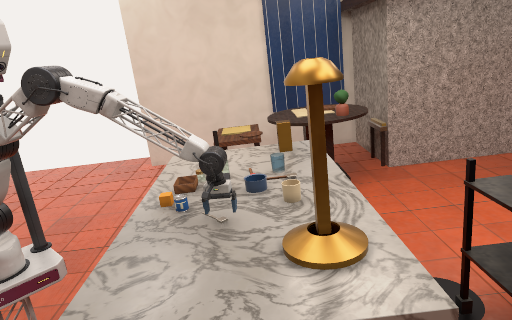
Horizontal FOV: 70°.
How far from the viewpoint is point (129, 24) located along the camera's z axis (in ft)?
16.263

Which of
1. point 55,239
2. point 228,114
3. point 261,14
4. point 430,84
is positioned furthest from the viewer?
point 228,114

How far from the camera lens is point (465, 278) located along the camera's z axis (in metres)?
1.888

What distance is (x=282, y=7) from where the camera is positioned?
4.905m

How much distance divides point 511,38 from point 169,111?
4.266m

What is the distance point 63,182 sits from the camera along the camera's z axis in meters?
5.219

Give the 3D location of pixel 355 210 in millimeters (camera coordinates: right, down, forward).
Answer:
(365, 185, 1340)

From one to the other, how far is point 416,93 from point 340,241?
3.495 meters

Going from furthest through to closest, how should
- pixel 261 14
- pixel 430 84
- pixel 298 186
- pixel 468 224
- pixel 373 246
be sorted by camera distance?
1. pixel 261 14
2. pixel 430 84
3. pixel 468 224
4. pixel 298 186
5. pixel 373 246

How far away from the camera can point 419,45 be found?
3.899 m

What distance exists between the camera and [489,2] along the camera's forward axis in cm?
380.3

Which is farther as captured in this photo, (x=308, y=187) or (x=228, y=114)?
(x=228, y=114)

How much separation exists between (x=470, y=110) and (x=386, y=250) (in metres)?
3.755

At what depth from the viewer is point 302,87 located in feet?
17.081

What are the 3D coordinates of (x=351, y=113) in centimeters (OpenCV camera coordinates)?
(97.9, -47.7, 374.3)

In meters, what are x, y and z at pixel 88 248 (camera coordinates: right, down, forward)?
(-1.448, 0.765, 3.157)

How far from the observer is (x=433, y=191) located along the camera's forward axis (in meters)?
3.472

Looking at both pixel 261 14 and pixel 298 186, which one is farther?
pixel 261 14

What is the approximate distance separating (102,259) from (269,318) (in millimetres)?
647

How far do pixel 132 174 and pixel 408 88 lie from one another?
3771 mm

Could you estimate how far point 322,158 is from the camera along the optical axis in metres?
1.030

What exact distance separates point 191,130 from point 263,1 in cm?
204.7
